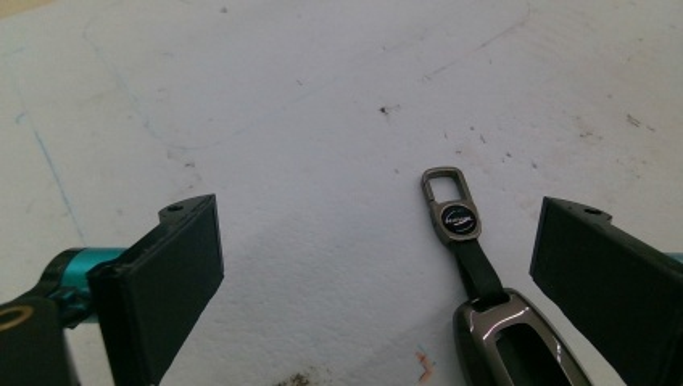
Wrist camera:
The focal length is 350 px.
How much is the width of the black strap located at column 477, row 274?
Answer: 1.3 cm
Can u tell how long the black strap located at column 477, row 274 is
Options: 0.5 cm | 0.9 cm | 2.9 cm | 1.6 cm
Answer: 2.9 cm
